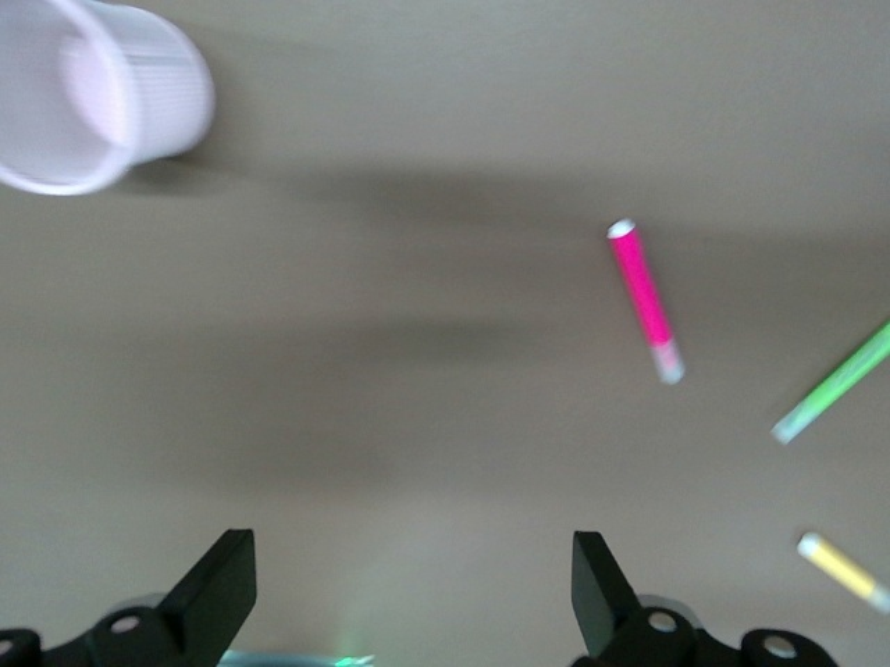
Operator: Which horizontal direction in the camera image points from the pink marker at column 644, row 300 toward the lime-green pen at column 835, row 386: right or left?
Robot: right
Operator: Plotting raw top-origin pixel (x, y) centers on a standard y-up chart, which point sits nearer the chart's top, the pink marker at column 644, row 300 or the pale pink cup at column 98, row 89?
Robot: the pink marker
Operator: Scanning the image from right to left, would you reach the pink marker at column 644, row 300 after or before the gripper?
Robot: before
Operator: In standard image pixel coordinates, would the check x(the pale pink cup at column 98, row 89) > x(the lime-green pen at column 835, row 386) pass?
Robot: no
